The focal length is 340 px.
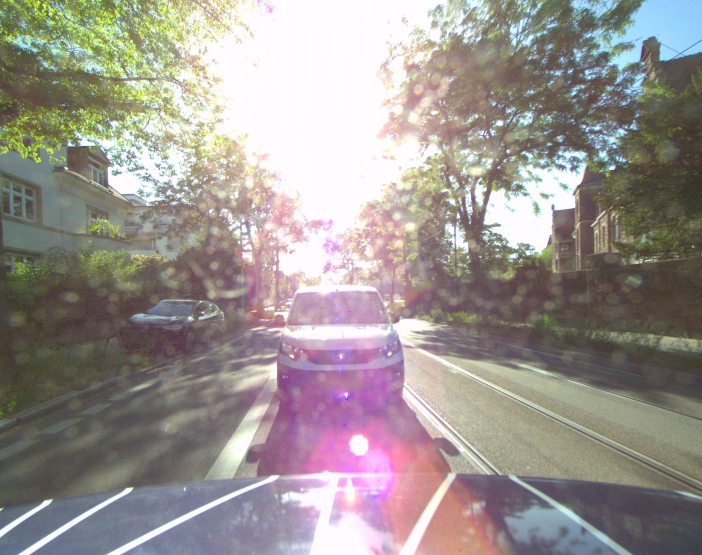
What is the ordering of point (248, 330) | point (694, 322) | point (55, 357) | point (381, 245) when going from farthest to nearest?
point (381, 245) > point (248, 330) > point (694, 322) > point (55, 357)

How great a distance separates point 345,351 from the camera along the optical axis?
437 centimetres

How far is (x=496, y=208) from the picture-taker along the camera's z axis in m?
20.7

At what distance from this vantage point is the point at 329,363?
4.20m

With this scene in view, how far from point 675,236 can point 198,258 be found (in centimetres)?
2989

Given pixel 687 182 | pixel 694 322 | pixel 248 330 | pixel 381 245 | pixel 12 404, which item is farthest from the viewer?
pixel 381 245

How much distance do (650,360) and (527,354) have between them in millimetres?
2752

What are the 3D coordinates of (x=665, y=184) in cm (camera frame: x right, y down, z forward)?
(1187, -347, 1394)

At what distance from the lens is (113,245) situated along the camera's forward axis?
1961 cm

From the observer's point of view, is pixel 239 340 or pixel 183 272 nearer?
pixel 239 340

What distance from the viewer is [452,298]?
1077 inches

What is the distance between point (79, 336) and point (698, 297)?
1882 centimetres

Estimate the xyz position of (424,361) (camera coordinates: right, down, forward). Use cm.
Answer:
(183, 213, 865)

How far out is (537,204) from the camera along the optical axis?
18071 mm

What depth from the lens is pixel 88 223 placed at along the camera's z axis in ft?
64.3

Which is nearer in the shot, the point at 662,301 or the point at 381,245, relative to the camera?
the point at 662,301

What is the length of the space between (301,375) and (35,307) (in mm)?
10089

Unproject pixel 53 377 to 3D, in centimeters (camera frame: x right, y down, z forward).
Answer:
(-535, 180, 582)

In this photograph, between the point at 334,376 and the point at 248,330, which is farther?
the point at 248,330

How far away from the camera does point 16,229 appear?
14572 millimetres

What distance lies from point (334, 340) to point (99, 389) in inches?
194

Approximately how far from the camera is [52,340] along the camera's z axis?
32.8ft

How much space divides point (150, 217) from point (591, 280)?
19230 mm
